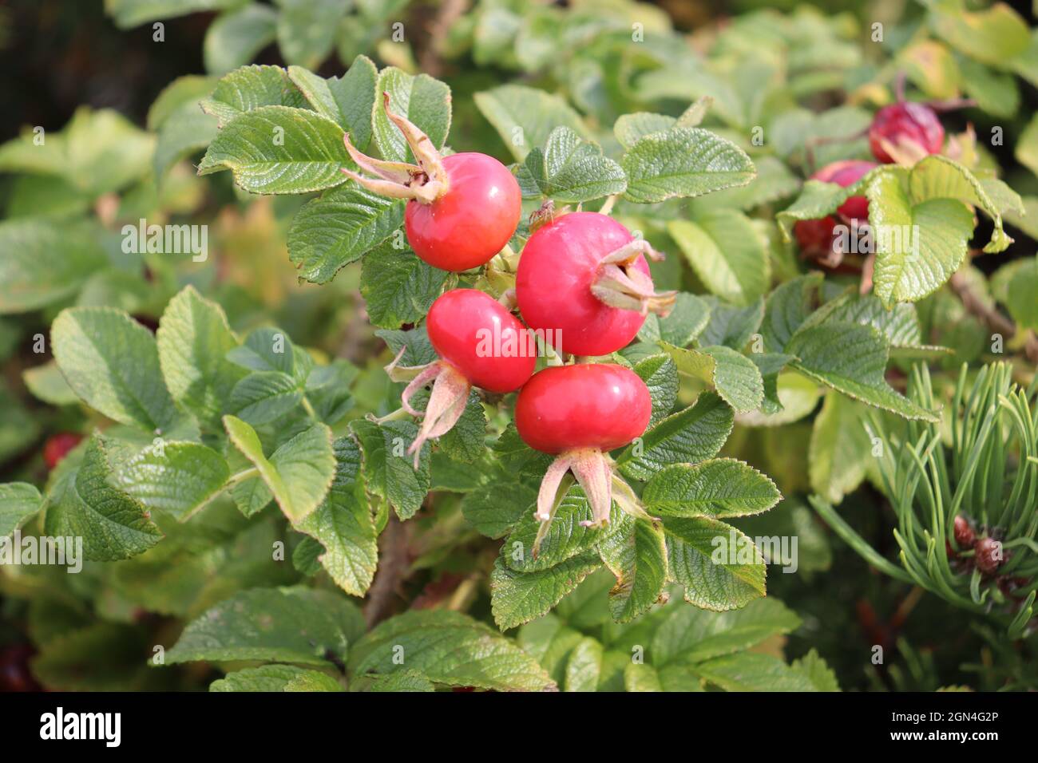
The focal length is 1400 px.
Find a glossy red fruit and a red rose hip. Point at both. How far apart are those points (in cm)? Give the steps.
Glossy red fruit: at (574, 280), depth ~ 23.7 cm
Red rose hip: at (445, 199), depth ~ 24.1 cm
Offset in the image plane ~ 2.6 cm
Depth offset = 24.1 - 23.7 = 0.4 cm
Straight-line distance = sqrt(offset in the image plane**2 + depth offset**2) = sqrt(2.6**2 + 0.4**2) = 2.6 cm
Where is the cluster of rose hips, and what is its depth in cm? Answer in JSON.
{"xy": [548, 299], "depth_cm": 23.9}
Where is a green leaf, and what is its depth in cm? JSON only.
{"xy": [449, 652], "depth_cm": 28.3}
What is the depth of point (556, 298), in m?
0.238
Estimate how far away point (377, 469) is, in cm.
26.2
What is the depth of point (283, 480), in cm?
25.1
